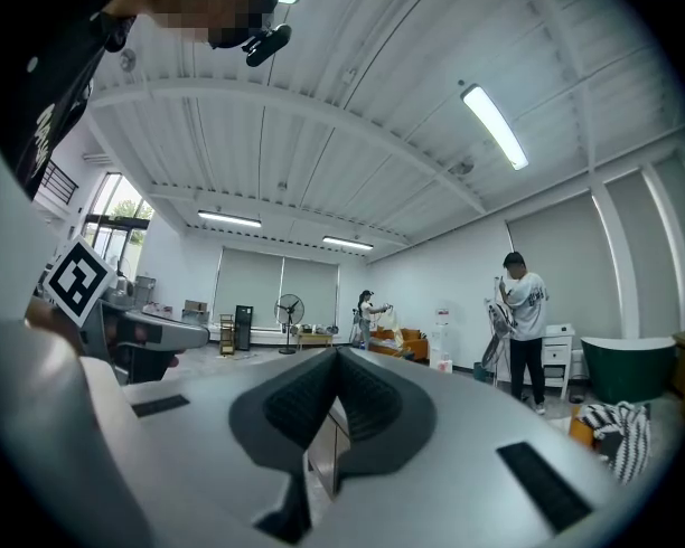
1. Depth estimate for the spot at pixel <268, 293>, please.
424.9 cm
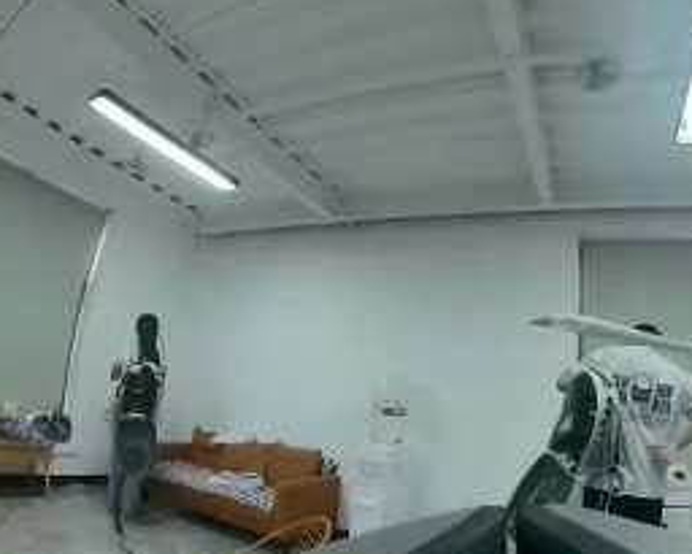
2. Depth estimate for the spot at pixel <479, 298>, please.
294.7 cm
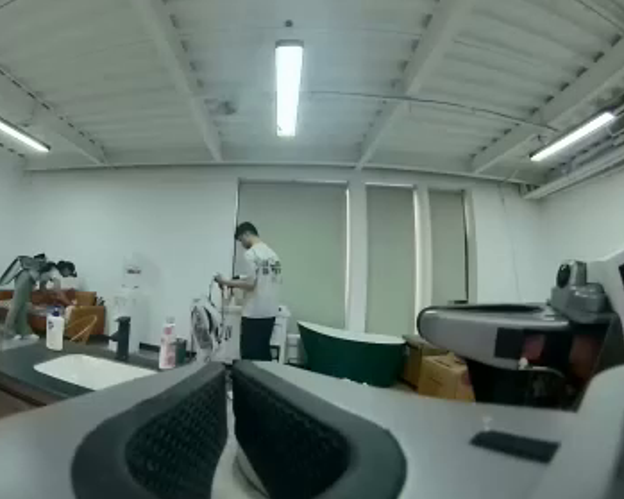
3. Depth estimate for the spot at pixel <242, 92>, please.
208.4 cm
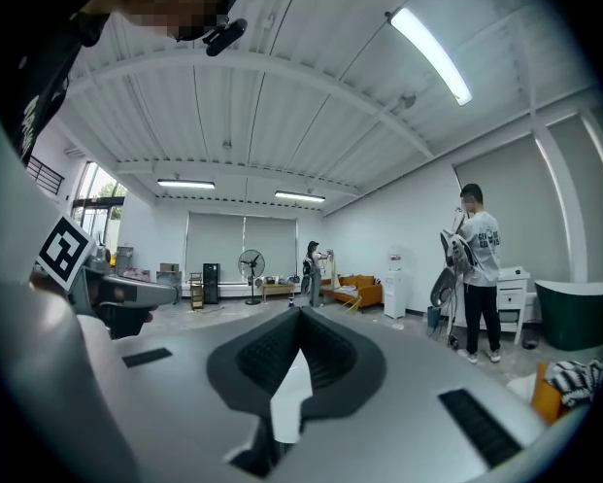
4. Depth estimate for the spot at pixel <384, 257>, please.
288.6 cm
